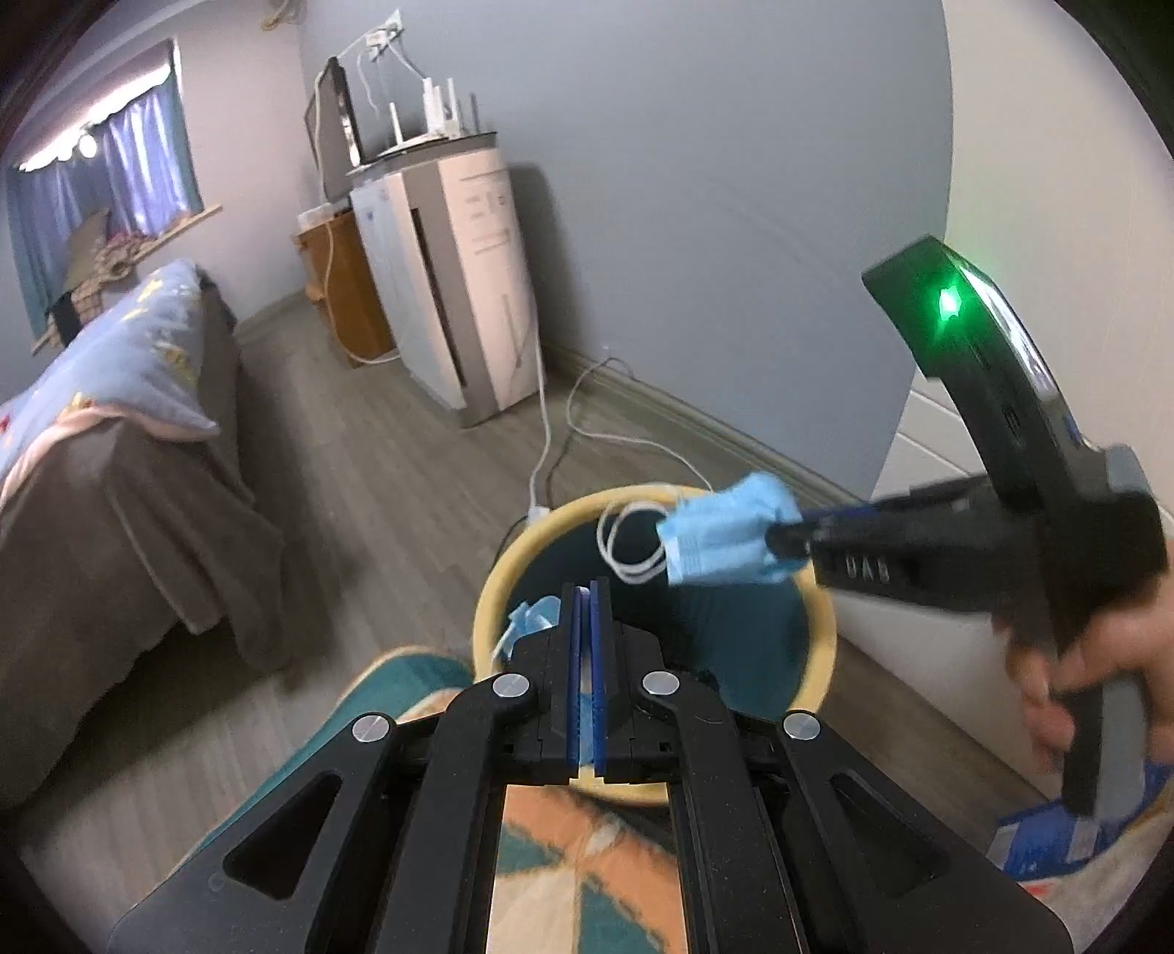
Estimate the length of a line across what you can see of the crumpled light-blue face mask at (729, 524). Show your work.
Actual span: about 5.0 cm
Edge pixels: (729, 487), (731, 584)
Span in pixels = sqrt((731 - 729)^2 + (584 - 487)^2) = 97 px
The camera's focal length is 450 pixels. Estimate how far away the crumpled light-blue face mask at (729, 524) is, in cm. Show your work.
Depth = focal length * actual span / span in pixels = 450 * 5.0 / 97 = 23.2 cm
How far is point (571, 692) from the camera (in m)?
0.083
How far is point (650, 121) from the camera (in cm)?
48.6
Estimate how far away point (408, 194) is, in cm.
61.6
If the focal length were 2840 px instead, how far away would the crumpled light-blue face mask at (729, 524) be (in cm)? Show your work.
Depth = focal length * actual span / span in pixels = 2840 * 5.0 / 97 = 146.4 cm
